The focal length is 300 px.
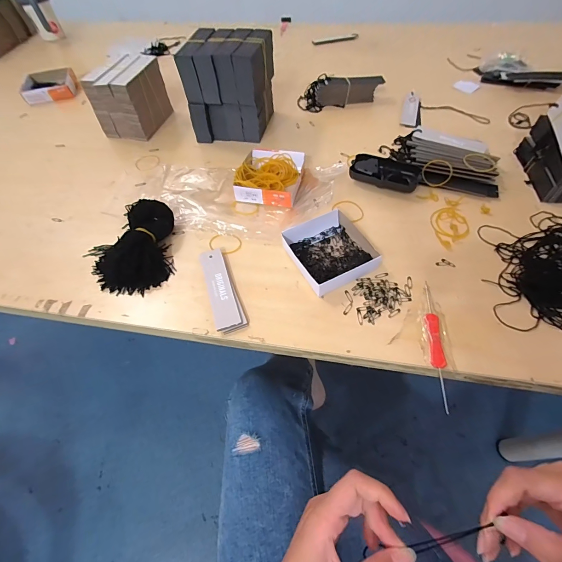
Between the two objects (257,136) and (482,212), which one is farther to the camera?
(257,136)

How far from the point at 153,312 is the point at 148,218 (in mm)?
140

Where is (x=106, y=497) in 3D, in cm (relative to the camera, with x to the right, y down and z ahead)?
(-52.5, 65.1, 90.3)

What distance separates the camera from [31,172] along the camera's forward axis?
1.839 ft

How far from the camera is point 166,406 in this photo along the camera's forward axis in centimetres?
102.1

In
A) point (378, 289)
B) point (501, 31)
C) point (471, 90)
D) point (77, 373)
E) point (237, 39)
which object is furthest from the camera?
point (77, 373)

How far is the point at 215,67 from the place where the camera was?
0.50m

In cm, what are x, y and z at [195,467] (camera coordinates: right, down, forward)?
(-27.0, 58.9, 95.0)

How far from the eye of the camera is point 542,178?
46.8 cm

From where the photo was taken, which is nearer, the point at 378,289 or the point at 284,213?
the point at 378,289

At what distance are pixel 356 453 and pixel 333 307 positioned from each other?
2.352 ft

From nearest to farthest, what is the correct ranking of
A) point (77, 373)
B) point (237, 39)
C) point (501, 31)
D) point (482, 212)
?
point (482, 212)
point (237, 39)
point (501, 31)
point (77, 373)

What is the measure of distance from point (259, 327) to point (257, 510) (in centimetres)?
22.7

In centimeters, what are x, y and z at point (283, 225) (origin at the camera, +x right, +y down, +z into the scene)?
(0.5, -8.7, 46.7)

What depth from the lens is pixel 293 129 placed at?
62.1 centimetres

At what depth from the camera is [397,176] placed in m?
0.50

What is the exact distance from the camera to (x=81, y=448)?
3.184 feet

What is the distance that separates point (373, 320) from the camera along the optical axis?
14.56 inches

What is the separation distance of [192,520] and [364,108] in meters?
1.17

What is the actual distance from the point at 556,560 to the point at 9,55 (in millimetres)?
1445

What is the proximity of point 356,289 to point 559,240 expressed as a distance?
295 mm

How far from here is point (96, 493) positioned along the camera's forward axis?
0.91m

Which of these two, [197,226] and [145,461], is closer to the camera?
[197,226]
